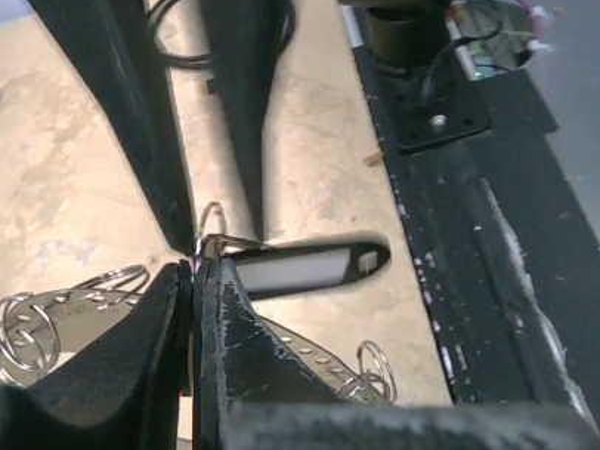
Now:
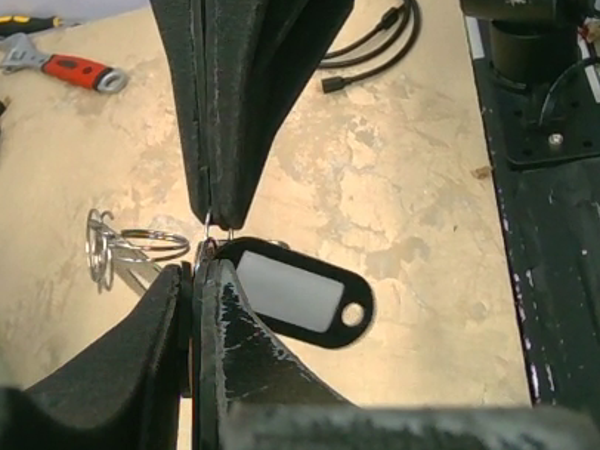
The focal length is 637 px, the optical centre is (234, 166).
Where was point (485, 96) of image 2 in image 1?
[368, 84]
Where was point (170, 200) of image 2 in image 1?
[59, 223]
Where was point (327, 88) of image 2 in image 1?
[212, 88]
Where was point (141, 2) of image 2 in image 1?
[7, 15]
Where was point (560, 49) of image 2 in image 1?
[432, 32]
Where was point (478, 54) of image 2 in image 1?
[356, 42]
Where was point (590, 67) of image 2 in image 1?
[462, 47]
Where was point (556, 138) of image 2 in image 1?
[439, 119]
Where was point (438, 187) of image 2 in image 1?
[332, 179]
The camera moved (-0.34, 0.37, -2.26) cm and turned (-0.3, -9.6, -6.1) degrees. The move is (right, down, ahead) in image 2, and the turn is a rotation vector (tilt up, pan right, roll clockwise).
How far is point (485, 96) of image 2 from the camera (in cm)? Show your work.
Match in image 1: (368, 84)
Lens distortion: small
Corrected for the turn = (368, 84) rotated by (0.3, 9.6, 6.1) degrees = (493, 98)
Disparity in x = 493 - 485 = 8 px, too small to triangulate
Depth by eye ≈ 52.6 cm
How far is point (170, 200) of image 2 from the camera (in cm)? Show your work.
Match in image 1: (59, 223)
Lens distortion: small
Corrected for the turn = (59, 223) rotated by (0.3, 9.6, 6.1) degrees = (165, 205)
Disparity in x = 165 - 170 = -5 px, too small to triangulate
Depth by eye ≈ 58.1 cm
